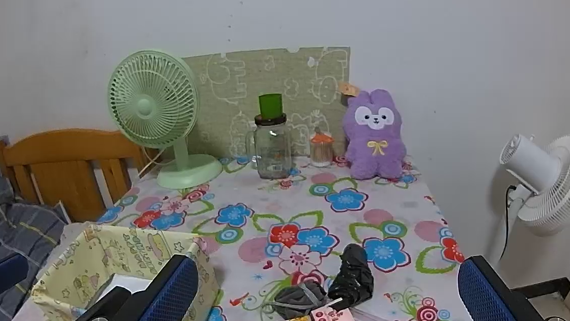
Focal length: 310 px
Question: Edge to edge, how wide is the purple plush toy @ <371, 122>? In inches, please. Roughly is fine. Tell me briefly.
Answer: Probably around 5 inches.

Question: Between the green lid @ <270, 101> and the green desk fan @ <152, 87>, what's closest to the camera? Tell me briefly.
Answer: The green desk fan, I think.

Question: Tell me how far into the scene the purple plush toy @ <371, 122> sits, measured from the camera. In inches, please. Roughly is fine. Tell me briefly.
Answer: It's roughly 28 inches from the lens.

